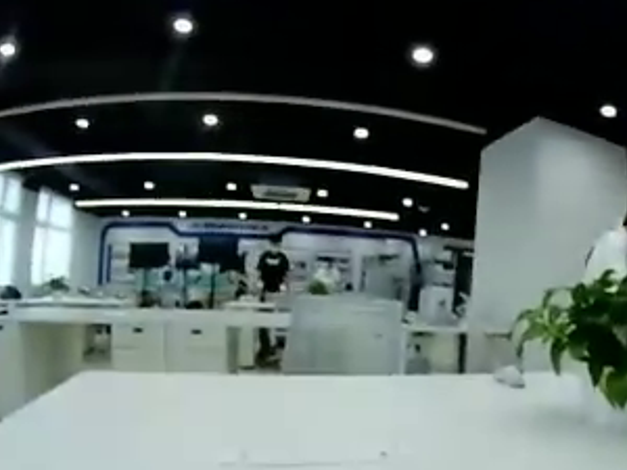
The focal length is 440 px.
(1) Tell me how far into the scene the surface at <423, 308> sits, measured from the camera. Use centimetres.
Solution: 356 cm
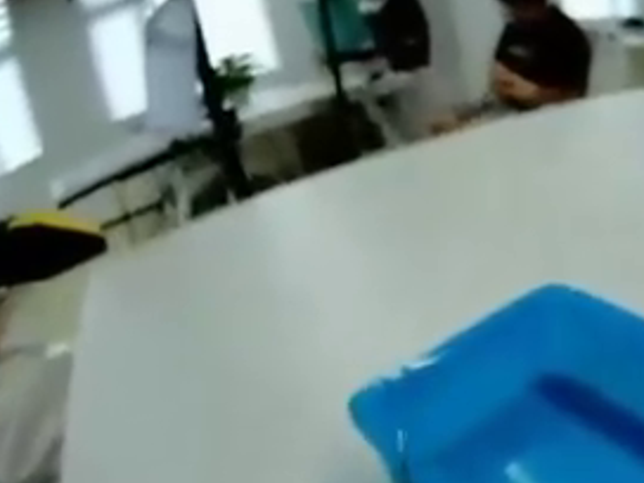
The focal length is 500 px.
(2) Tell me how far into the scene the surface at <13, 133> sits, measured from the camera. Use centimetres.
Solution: 321 cm
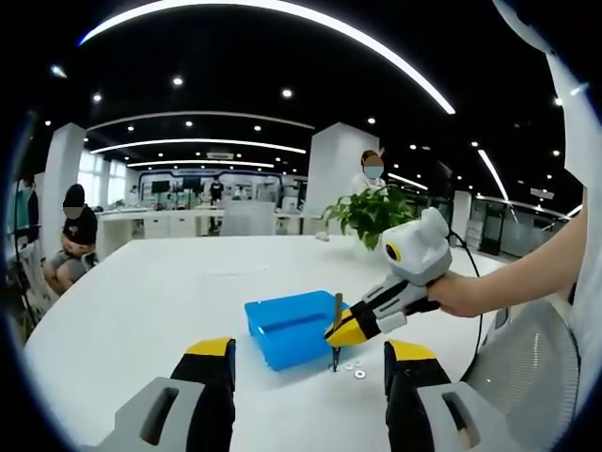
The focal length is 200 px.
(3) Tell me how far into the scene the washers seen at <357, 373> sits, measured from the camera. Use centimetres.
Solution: 24 cm
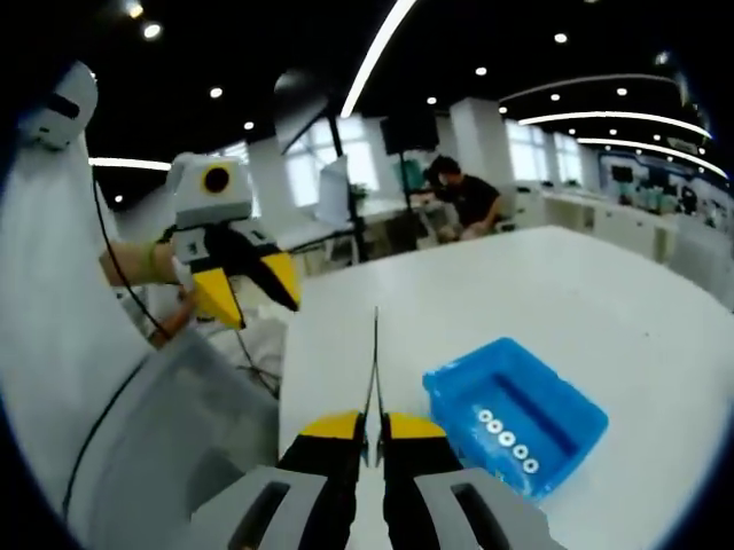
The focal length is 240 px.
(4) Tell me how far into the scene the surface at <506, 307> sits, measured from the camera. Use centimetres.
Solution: 40 cm
